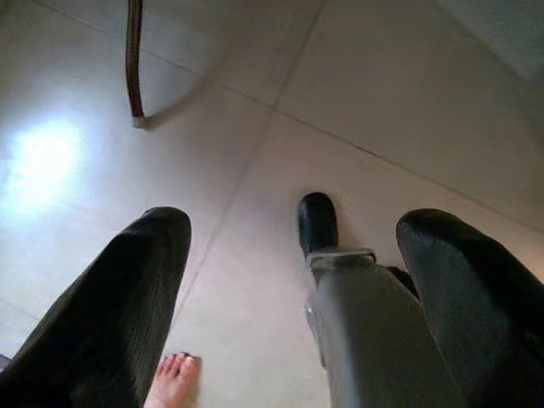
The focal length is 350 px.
The photo places the surface at 454,303 at a depth of 7.4 cm.
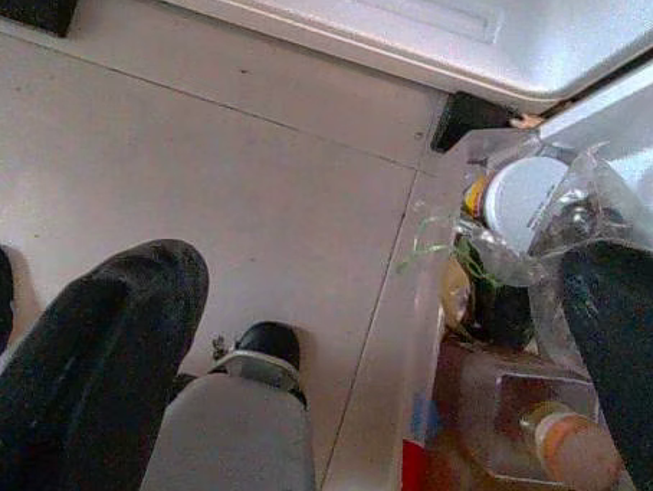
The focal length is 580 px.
The photo places the surface at 46,376 at a depth of 6.3 cm.
